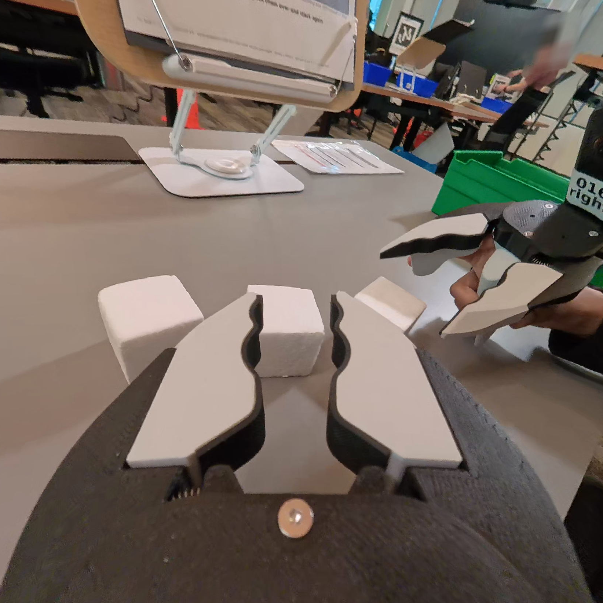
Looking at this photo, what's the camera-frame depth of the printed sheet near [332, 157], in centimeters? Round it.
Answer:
Around 70 cm.
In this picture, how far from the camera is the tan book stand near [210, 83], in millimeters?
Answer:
That's 327 mm.
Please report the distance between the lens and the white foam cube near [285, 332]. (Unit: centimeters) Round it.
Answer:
The camera is 19 cm from the white foam cube near [285, 332].
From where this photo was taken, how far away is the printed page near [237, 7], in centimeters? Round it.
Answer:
I'd estimate 32 cm.
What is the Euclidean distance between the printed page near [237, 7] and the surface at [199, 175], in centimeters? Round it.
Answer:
approx 19 cm
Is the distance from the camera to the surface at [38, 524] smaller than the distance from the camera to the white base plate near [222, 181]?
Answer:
yes
